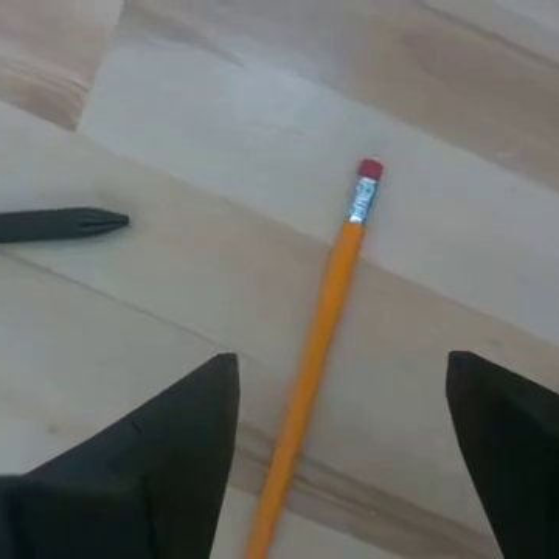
Between the black pen near (78, 222) and the pink eraser near (371, 168), which sits closer to the robot's fingertips?
The pink eraser
Keeping the thin orange wooden pencil near (343, 256) where it is, which way must the black pen near (78, 222) be moved to reach it, right or left?
Right
Image-space vertical direction of the pink eraser near (371, 168) relative to the thin orange wooden pencil near (343, 256): up or down?
Up
